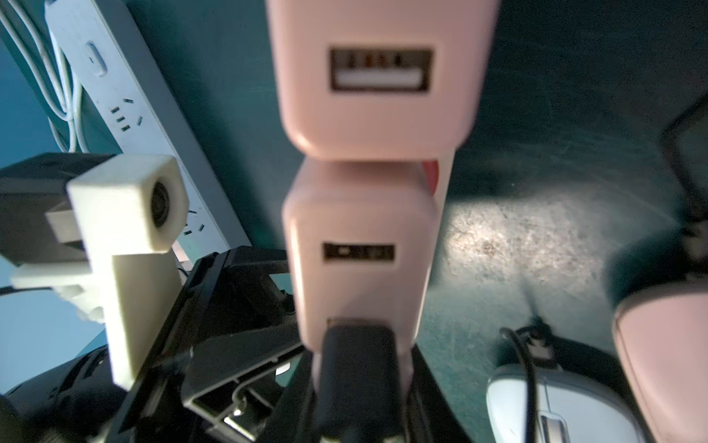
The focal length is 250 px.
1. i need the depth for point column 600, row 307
It's about 4 in away.
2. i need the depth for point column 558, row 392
It's about 4 in away.
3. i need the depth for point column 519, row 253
It's about 4 in away.
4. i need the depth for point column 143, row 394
It's about 4 in away.
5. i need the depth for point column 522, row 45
It's about 3 in away.
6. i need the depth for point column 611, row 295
It's about 4 in away.
